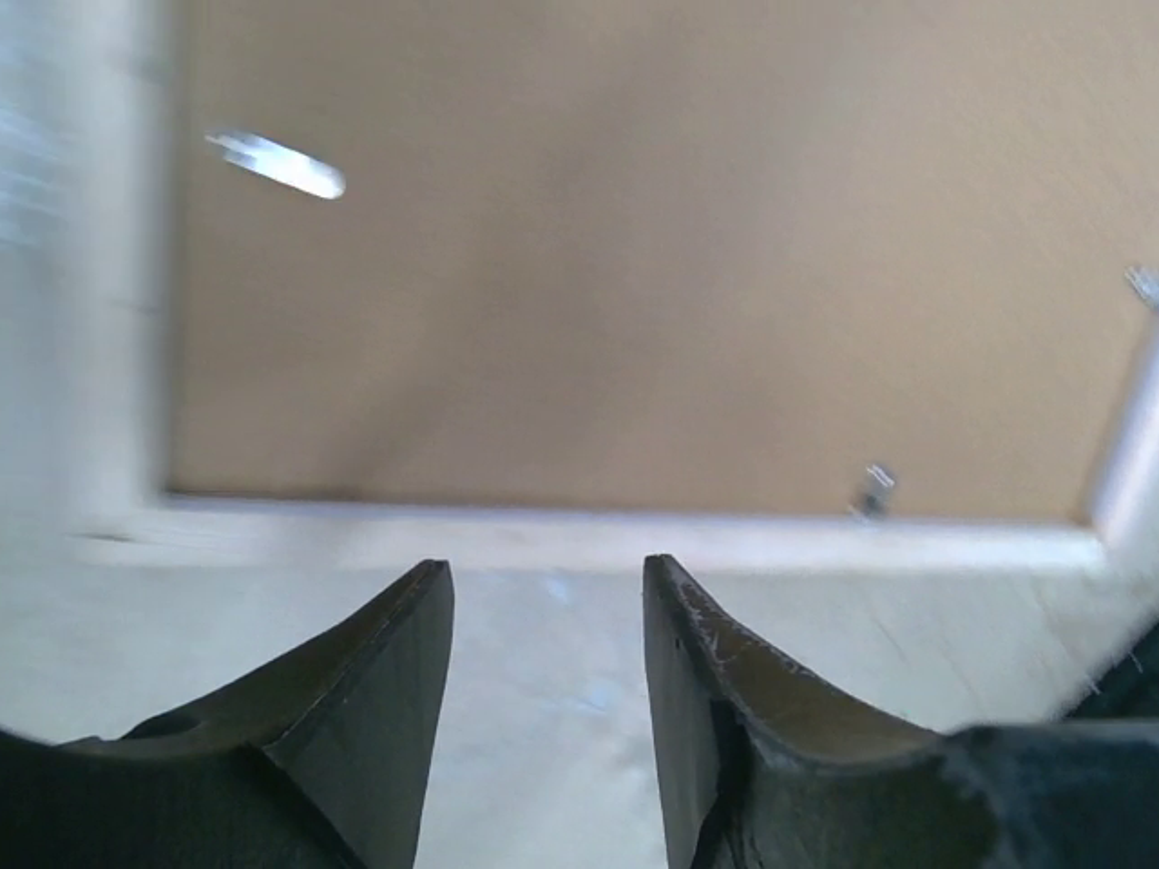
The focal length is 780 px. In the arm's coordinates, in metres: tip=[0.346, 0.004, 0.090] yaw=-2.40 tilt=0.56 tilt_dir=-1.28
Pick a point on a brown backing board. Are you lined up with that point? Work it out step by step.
Brown backing board: at (719, 252)
Where the gripper would land: (487, 441)
Offset right in the image ≈ 0.068 m
Offset up in the image ≈ 0.050 m
Image right, in the arm's axes = (cos(yaw), sin(yaw)) = (cos(-2.40), sin(-2.40)) = (-0.737, -0.675)
Image up, in the arm's axes = (-sin(yaw), cos(yaw)) = (0.675, -0.737)
Move = offset right × image right + offset up × image up = 0.068 × (-0.737, -0.675) + 0.050 × (0.675, -0.737) = (-0.016, -0.083) m
Target = tip + move = (0.346, 0.004) + (-0.016, -0.083) = (0.330, -0.079) m
Length of the move = √((-0.016)² + (-0.083)²) = 0.085 m
Lined up (within 0.02 m)? 0.085 ≥ 0.02, so no
